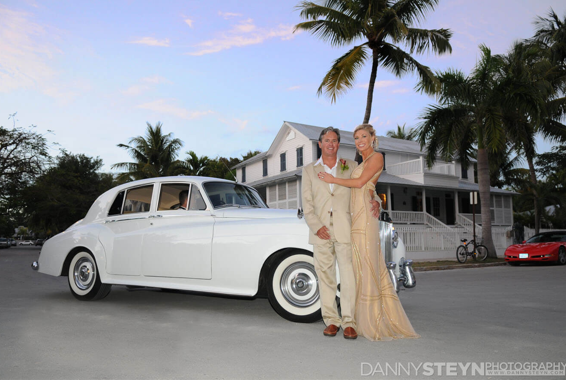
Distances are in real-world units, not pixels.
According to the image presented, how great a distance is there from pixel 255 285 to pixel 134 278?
6.92 feet

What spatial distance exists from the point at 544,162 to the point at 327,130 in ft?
173

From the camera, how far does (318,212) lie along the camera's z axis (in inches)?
205

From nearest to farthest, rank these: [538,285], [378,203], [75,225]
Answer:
[378,203] < [75,225] < [538,285]

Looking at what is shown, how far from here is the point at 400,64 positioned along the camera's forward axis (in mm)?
19465

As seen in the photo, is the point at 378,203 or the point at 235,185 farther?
the point at 235,185

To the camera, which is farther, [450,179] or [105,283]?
[450,179]

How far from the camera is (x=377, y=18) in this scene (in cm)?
1829

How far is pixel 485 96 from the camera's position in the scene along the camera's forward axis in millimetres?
20128

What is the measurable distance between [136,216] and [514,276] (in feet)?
35.0

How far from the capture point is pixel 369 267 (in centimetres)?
503

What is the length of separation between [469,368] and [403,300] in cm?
421

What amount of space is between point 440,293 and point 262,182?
2468cm

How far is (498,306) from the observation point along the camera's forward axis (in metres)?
7.33

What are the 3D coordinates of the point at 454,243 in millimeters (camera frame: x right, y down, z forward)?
(9198, 2856, 25047)

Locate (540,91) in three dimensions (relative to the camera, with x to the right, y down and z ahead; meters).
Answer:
(11.11, -4.23, 20.19)

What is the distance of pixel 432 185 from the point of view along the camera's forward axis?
31003mm

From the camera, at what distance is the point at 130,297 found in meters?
8.15

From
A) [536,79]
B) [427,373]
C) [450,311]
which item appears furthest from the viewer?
[536,79]

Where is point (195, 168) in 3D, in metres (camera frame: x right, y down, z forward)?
(-8.05, -1.98, 42.83)

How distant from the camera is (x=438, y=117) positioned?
68.5 feet

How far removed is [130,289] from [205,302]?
2.22 meters
